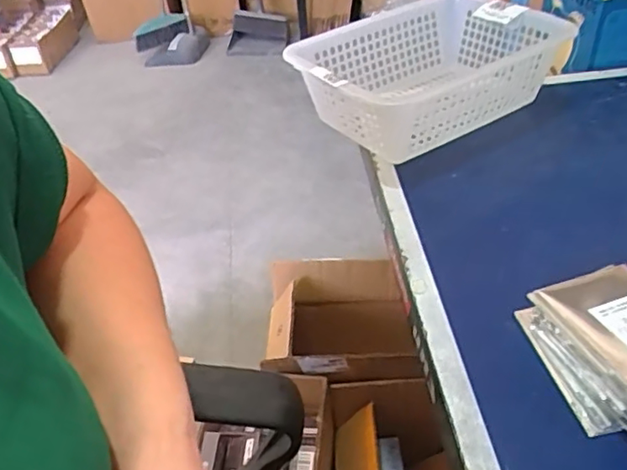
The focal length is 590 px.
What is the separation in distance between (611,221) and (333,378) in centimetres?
59.3

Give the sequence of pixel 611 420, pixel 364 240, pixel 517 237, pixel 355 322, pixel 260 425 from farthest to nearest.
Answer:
pixel 364 240 > pixel 355 322 > pixel 517 237 > pixel 260 425 > pixel 611 420

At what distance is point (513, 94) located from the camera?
0.635 m

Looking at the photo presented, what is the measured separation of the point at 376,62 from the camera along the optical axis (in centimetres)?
70.8

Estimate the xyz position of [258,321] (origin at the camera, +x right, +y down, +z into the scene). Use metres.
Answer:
(-0.150, 0.235, 1.603)

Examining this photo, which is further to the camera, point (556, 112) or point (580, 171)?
point (556, 112)

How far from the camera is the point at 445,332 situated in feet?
1.394

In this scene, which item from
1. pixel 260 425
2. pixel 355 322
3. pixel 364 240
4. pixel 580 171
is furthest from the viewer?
pixel 364 240

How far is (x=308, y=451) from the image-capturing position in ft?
3.015

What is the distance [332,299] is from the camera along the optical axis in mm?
1195

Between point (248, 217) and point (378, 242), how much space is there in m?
0.431

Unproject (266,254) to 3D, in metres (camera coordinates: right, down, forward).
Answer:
(-0.133, 0.055, 1.673)

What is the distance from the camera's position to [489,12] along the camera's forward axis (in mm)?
683

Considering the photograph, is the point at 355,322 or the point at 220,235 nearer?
the point at 355,322

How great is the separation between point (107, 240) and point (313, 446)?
69.5 cm

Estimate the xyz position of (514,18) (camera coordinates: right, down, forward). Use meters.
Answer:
(0.226, -0.243, 0.663)

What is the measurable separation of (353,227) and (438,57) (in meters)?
1.051

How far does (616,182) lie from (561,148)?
7.2 centimetres

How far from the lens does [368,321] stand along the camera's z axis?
1.195m

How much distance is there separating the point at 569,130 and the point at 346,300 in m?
0.639

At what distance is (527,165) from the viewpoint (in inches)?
22.96

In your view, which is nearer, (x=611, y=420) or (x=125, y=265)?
(x=125, y=265)

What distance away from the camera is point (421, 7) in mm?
727
